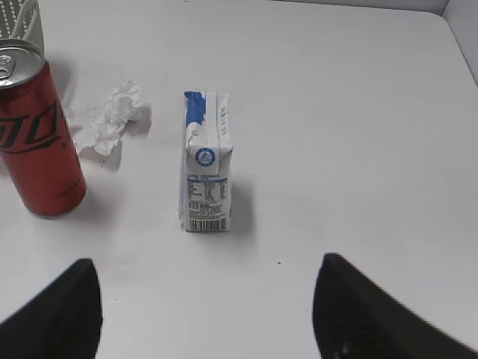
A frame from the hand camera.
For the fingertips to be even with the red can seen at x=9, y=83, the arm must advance 19 centimetres.
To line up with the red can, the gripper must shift left.
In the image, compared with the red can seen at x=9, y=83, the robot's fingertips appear lower.
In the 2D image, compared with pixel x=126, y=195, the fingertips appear lower.
